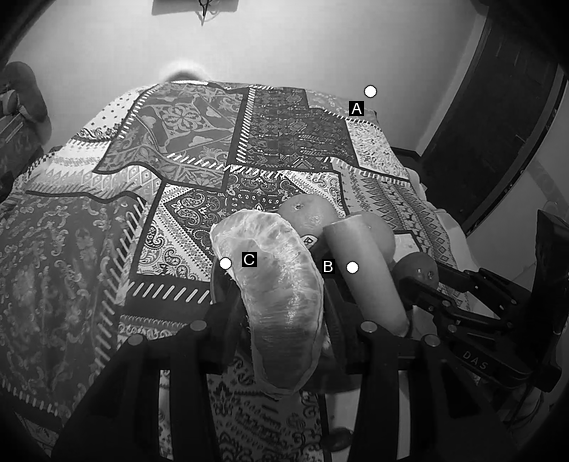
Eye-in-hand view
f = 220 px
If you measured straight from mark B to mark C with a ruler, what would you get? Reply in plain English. I get 92 millimeters.
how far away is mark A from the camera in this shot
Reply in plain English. Mark A sits about 1212 millimeters away.
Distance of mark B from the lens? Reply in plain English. Roughly 156 millimeters from the viewpoint.
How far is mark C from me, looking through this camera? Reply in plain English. Depth: 119 millimeters.
